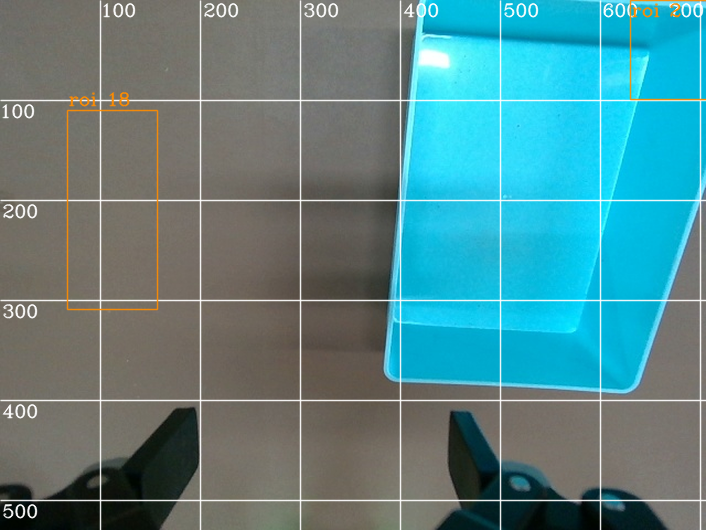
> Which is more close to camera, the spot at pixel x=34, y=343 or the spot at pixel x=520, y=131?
spot at pixel x=520, y=131
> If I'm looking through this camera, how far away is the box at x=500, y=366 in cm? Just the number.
41.8
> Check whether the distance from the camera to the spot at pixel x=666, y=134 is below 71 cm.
Yes.
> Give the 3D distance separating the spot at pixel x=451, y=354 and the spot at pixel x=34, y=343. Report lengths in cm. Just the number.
47.5
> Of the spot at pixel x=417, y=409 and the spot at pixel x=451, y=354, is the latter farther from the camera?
No.
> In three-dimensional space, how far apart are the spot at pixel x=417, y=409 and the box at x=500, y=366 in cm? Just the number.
14.5
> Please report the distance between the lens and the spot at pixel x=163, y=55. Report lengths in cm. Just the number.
39.5
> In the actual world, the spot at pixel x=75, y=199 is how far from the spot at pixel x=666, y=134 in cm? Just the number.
56.9
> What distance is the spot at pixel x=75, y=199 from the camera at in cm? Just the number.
43.8
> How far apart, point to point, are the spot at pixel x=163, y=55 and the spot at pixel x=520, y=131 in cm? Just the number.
34.7
